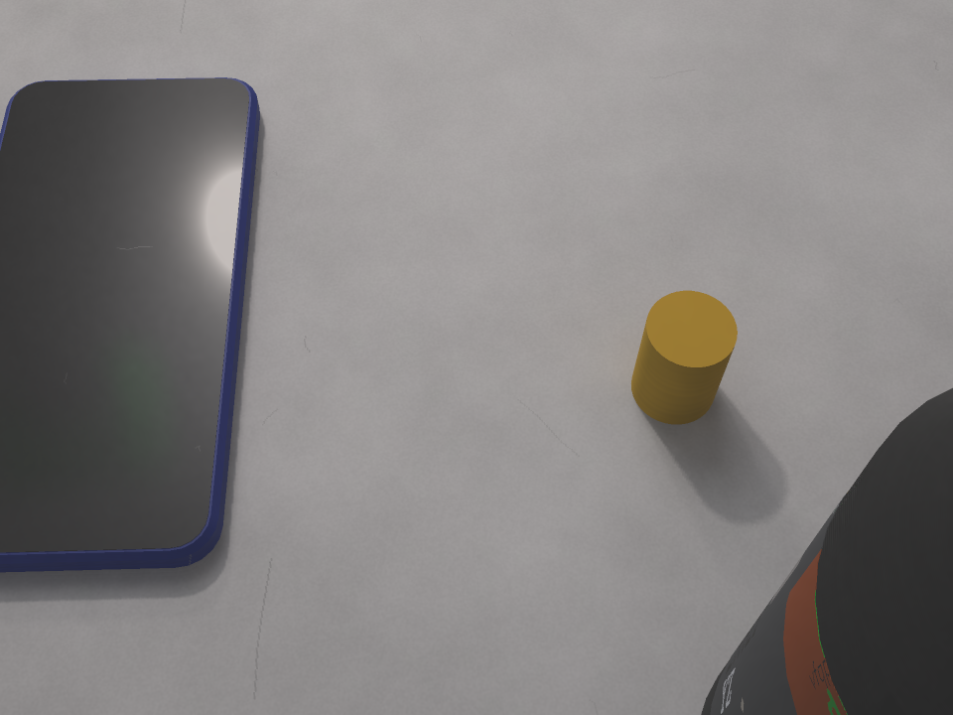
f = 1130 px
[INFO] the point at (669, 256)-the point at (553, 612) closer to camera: The point at (553, 612).
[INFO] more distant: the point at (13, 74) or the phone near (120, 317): The point at (13, 74).
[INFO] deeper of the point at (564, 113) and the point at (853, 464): The point at (564, 113).
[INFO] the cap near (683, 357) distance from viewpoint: 24.9 cm.
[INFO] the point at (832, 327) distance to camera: 28.6 cm.
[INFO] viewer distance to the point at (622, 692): 23.9 cm.
